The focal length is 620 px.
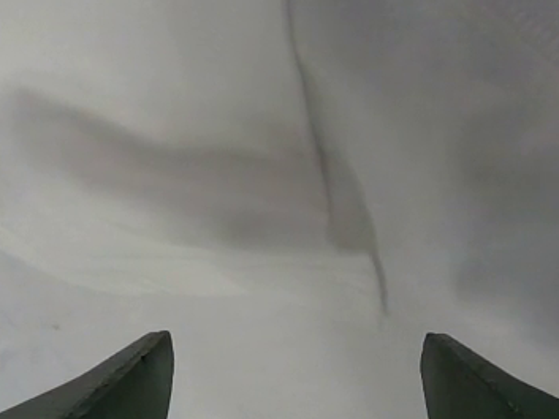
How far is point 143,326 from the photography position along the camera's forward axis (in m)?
0.27

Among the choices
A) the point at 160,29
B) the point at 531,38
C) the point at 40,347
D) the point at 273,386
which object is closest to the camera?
the point at 531,38

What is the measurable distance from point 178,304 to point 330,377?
6.6 cm

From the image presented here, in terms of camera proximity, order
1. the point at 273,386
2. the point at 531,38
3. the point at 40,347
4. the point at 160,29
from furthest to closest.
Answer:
the point at 40,347, the point at 273,386, the point at 160,29, the point at 531,38

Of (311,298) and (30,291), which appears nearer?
(311,298)

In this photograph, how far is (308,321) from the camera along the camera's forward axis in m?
0.22

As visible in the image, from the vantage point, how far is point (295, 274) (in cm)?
20.5

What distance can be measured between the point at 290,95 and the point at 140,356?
0.08 m

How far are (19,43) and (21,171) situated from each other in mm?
55

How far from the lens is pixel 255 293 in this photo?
0.720 feet

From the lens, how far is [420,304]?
0.611 feet

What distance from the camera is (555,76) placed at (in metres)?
0.13

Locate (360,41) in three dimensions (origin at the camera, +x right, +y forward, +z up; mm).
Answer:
(18, 146, 38)

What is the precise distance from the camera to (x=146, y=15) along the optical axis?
0.17 meters

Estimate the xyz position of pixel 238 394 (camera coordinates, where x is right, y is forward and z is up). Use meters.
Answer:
(-0.019, 0.262, -0.079)

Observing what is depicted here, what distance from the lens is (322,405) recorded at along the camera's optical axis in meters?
0.24

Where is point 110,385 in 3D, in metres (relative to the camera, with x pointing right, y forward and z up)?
(-0.030, 0.108, -0.031)

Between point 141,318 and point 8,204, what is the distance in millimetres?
70

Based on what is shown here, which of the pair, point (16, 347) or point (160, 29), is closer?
point (160, 29)

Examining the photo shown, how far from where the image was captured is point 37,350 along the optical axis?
33.5 cm

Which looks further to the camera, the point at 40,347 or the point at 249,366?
the point at 40,347

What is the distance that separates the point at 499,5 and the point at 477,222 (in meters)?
0.06

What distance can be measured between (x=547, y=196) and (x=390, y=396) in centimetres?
10.4
